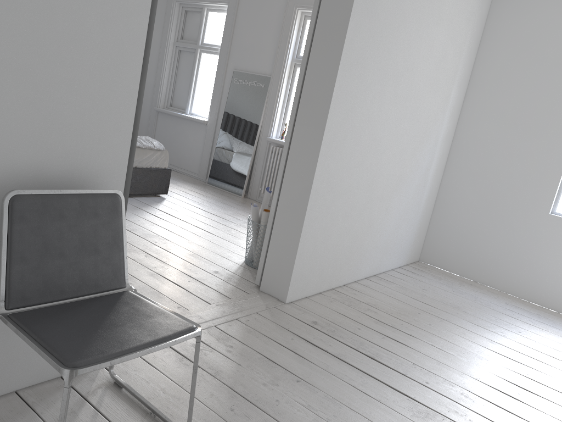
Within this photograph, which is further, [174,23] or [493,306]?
[174,23]

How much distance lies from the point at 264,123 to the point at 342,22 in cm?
330

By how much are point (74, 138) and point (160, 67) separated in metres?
5.93

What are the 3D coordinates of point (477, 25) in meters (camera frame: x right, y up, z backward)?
(1.76, 1.65, -4.36)

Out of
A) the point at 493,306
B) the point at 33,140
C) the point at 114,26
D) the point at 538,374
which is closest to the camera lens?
the point at 33,140

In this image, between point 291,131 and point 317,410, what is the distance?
66.1 inches

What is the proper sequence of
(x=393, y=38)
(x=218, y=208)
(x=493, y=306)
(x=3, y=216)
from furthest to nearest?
(x=218, y=208)
(x=493, y=306)
(x=393, y=38)
(x=3, y=216)

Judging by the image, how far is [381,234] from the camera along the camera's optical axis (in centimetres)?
403

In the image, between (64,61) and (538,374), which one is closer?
(64,61)

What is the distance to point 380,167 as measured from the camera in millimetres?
3649

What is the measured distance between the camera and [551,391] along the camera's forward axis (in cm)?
272

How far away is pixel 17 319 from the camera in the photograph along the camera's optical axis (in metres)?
1.43

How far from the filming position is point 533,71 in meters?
4.27

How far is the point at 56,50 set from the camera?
61.5 inches

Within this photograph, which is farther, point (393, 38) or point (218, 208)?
point (218, 208)

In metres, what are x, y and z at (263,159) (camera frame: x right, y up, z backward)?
(-0.22, 0.62, -6.10)

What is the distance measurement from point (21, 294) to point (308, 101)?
1.99m

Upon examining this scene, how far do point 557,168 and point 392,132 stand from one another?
1659mm

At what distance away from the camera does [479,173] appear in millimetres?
4572

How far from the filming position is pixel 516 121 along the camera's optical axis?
4.37 meters

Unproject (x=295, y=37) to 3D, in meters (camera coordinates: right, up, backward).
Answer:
(0.17, 2.06, -5.83)

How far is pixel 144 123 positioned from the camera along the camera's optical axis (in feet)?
24.7

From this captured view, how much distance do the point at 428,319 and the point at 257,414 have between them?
1828mm
